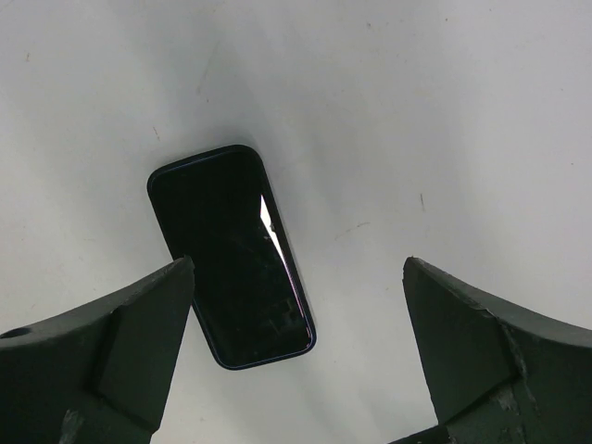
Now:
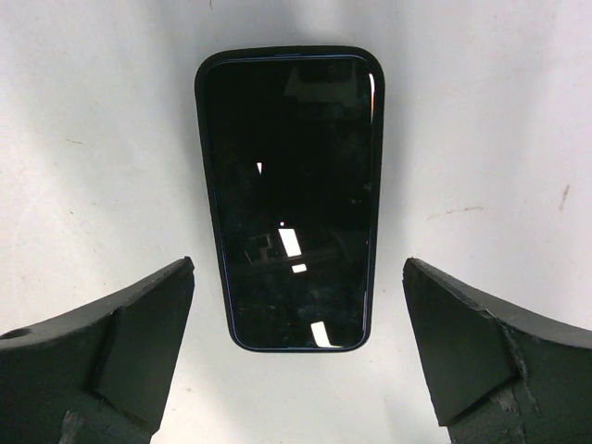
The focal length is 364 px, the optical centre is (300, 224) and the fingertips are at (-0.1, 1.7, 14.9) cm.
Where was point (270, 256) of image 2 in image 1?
[225, 287]
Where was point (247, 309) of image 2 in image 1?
[222, 335]
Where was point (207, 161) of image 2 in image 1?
[166, 235]
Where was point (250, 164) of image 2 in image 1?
[194, 230]
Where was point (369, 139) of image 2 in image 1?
[264, 198]
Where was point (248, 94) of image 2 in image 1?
[181, 187]
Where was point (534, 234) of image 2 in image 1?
[413, 233]
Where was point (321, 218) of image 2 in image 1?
[250, 254]
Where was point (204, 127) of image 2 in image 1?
[159, 214]
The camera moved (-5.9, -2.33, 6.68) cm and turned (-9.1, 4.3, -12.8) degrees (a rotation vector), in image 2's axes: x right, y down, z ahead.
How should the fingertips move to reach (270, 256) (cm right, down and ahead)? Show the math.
Same point in image 1: (225, 287)
Lens distortion: small
With the camera's turn undone = (225, 287) rotated by (9.1, -4.3, 12.8) degrees = (191, 208)
Shift in x = 191 − 270 = -79 px
Pixels from centre = 191 − 300 = -109 px
Depth = (focal length × move right − pixels from centre × move ahead) / shift = (364 × (-5.9) − (-109) × 6.68) / (-79) = (-2147.6 − (-728.12)) / (-79) = -1419.48 / (-79) = 18.0 cm
Right of the camera = (x − centre x) × depth / focal length = (270 − 300) × 18.0 / 364 = -1.5 cm
Down from the camera = (y − centre y) × depth / focal length = (256 − 224) × 18.0 / 364 = 1.6 cm
From the fingertips = (right, down, depth) − fingertips = (-1.5, 1.6, 18.0) − (-0.1, 1.7, 14.9) = (-1.4, -0.1, 3.1) cm
Between the fingers? no
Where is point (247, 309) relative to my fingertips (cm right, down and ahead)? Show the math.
Same point in image 1: (222, 335)
Lens distortion: small
With the camera's turn undone = (222, 335) rotated by (9.1, -4.3, 12.8) degrees = (180, 254)
Shift in x = 180 − 247 = -67 px
Pixels from centre = 180 − 300 = -120 px
Depth = (focal length × move right − pixels from centre × move ahead) / shift = (364 × (-5.9) − (-120) × 6.68) / (-67) = (-2147.6 − (-801.6)) / (-67) = -1346 / (-67) = 20.1 cm
Right of the camera = (x − centre x) × depth / focal length = (247 − 300) × 20.1 / 364 = -2.9 cm
Down from the camera = (y − centre y) × depth / focal length = (309 − 224) × 20.1 / 364 = 4.7 cm
From the fingertips = (right, down, depth) − fingertips = (-2.9, 4.7, 20.1) − (-0.1, 1.7, 14.9) = (-2.8, 3.0, 5.2) cm
Between the fingers? no
